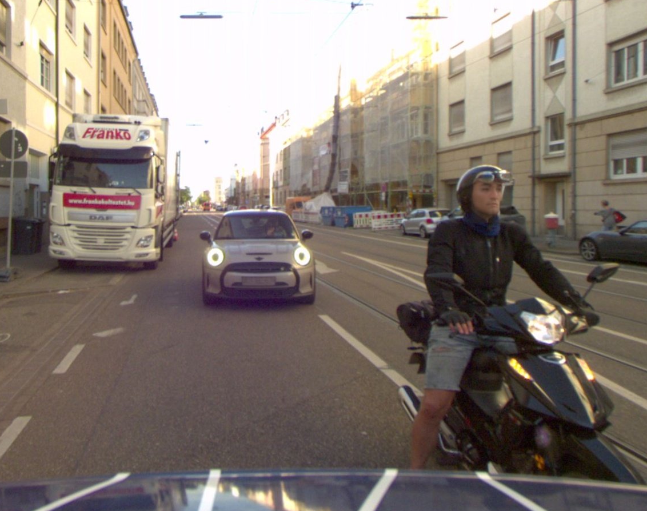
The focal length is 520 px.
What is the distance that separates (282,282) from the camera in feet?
24.3

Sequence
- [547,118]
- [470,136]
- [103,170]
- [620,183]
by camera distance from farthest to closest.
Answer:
[470,136] > [547,118] > [620,183] > [103,170]

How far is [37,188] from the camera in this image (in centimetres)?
1687

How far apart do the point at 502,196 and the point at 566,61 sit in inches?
260

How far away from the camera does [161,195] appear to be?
11.3 metres

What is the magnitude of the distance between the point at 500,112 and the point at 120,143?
21.2 m

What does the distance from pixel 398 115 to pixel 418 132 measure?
219 centimetres

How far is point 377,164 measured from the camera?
37.5 meters

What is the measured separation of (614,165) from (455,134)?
10910 millimetres

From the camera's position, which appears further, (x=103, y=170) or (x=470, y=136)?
(x=470, y=136)

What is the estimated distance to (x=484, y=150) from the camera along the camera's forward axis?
92.6 feet

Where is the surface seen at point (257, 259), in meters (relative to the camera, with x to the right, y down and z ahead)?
(-1.04, 0.04, 7.57)

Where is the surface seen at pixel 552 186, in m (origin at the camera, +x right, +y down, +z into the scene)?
(9.12, -3.03, 24.06)

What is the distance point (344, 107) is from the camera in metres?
44.4

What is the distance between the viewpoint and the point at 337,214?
1542 inches

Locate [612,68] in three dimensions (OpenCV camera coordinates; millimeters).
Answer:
(9840, -6718, 20490)

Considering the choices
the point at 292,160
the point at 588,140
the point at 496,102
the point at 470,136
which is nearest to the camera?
the point at 588,140

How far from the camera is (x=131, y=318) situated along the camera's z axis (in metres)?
7.40

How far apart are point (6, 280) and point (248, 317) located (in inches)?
193

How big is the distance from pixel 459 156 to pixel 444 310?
29.2 meters

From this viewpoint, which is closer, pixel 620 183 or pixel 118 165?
pixel 118 165

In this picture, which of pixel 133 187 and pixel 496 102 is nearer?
pixel 133 187

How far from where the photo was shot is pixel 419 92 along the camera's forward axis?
32136 millimetres
